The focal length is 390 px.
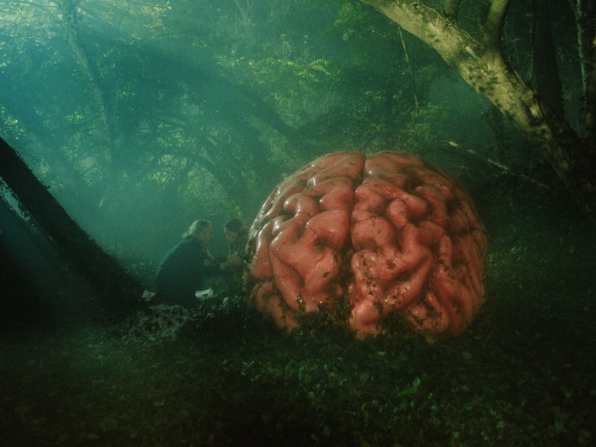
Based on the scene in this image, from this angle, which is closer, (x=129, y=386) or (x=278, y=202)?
(x=129, y=386)

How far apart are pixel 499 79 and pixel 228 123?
11.1 m

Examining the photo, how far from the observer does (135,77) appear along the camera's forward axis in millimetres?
13010

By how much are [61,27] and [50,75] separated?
172 cm

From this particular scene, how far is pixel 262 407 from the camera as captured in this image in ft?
11.2

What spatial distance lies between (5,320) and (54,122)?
10.2m

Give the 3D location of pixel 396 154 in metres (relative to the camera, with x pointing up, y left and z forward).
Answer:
(0.95, -1.37, 5.44)

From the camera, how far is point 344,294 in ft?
14.2

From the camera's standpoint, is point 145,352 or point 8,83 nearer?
point 145,352

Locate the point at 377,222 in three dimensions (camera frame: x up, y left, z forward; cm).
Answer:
(1, -89, 439)

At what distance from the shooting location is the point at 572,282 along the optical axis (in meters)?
5.11

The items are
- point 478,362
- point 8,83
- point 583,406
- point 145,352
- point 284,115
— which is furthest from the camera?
point 284,115

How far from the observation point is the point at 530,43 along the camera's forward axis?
852 centimetres

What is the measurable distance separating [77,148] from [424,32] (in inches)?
495

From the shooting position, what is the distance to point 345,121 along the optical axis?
12706 mm

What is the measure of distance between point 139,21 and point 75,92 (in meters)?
5.40

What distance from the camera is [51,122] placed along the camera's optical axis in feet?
43.5

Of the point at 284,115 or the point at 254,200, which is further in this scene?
the point at 284,115

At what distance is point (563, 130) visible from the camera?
16.0 ft

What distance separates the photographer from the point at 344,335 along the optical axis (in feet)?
14.0

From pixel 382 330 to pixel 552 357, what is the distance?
1.61 metres

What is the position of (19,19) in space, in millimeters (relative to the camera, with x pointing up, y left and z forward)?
(8543, 11705, 16142)

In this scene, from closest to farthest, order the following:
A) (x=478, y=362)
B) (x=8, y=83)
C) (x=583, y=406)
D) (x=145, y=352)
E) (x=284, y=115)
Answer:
(x=583, y=406) → (x=478, y=362) → (x=145, y=352) → (x=8, y=83) → (x=284, y=115)
